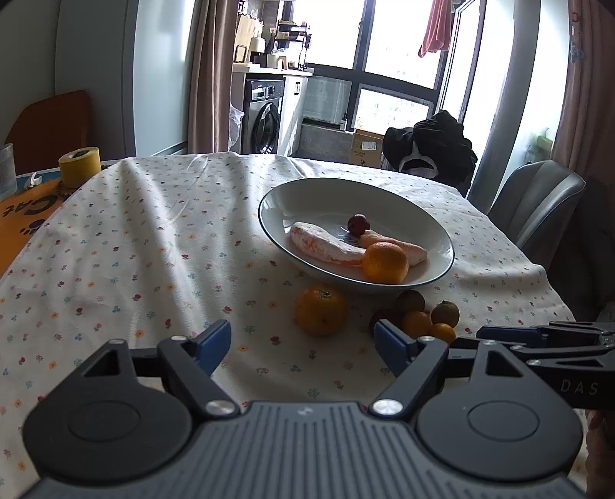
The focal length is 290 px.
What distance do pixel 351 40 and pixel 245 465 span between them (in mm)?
3020

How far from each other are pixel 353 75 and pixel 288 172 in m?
2.503

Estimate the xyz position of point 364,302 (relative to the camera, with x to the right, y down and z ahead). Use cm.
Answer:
(5.3, 4.0, 24.2)

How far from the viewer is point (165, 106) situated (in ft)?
2.856

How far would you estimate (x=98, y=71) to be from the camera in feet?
2.080

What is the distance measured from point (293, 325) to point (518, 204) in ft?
4.078

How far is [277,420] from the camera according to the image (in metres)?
0.054

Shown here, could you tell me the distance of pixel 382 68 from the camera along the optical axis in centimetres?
221.5

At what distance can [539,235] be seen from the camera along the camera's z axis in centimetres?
72.8

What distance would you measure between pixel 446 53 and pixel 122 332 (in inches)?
116.88

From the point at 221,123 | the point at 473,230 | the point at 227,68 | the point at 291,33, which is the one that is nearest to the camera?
the point at 473,230

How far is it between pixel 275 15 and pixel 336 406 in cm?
308.5

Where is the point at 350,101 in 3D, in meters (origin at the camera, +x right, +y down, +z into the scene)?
(0.463, -1.524, 2.499)

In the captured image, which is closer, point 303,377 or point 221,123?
point 303,377

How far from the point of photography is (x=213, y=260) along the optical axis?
0.260 m

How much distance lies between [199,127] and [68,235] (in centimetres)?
100.5

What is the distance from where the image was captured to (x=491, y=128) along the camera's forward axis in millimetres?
1023

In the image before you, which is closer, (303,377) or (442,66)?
(303,377)

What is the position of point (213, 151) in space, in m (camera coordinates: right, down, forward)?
(-0.409, -0.476, 1.201)

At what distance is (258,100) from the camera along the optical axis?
1.556m

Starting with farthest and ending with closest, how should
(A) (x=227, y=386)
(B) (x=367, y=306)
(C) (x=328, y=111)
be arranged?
(C) (x=328, y=111)
(B) (x=367, y=306)
(A) (x=227, y=386)

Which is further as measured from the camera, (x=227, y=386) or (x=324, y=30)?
(x=324, y=30)

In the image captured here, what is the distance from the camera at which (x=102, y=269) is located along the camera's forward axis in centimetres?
22.1
